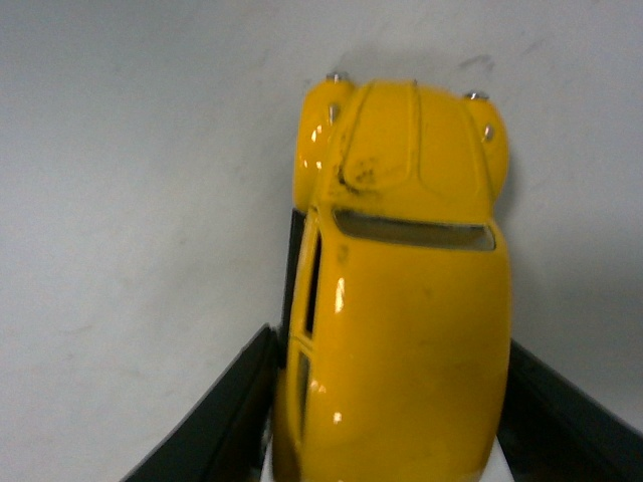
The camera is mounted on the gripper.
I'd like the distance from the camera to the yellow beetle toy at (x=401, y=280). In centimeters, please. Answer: 7 centimeters.
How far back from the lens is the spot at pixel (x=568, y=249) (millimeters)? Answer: 114 millimeters.
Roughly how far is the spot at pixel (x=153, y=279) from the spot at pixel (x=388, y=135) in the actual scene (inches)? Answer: 3 inches.
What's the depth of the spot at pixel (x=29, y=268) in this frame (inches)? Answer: 4 inches.
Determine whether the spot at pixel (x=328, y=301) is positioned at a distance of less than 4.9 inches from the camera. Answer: Yep.
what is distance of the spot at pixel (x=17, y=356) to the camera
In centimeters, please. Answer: 11 centimeters.
